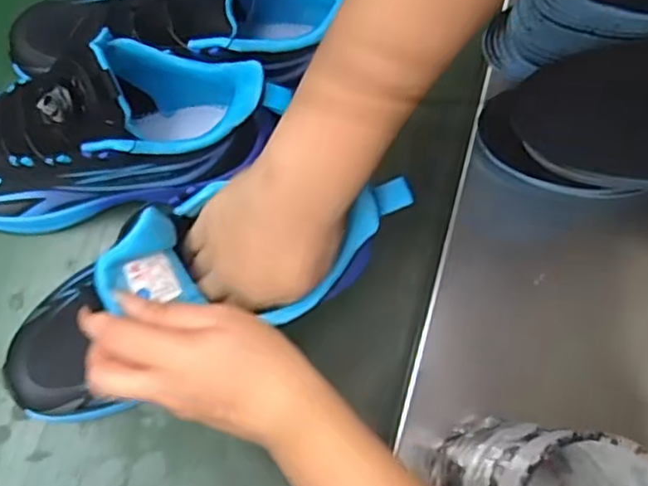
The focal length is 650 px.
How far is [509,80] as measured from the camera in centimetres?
50.5

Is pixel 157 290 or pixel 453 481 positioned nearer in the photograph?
pixel 157 290

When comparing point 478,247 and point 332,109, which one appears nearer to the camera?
point 332,109

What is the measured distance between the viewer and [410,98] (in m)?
0.294

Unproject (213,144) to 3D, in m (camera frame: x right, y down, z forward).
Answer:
(-0.068, -0.060, 0.394)

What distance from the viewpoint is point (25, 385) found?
37.9 centimetres

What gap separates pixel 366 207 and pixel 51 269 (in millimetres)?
234

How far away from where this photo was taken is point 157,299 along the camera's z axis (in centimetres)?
34.2

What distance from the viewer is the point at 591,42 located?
1.433ft

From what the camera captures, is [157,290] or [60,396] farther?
[60,396]

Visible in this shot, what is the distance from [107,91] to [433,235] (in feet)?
0.798

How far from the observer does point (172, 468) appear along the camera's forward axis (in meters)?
0.428

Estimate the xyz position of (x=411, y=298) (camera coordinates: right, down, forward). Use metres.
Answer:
(0.058, 0.037, 0.463)

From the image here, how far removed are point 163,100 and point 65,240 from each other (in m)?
0.122

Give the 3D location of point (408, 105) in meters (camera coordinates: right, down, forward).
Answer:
(0.037, -0.062, 0.296)

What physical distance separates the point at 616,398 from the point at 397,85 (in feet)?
1.245

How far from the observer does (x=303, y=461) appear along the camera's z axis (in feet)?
1.011

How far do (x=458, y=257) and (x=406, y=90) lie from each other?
31.4cm

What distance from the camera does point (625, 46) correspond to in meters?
0.440

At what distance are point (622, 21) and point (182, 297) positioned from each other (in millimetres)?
314

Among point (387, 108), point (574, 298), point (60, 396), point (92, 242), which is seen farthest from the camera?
point (574, 298)

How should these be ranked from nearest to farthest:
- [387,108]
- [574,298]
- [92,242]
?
[387,108] → [92,242] → [574,298]

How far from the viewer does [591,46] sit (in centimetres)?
44.0
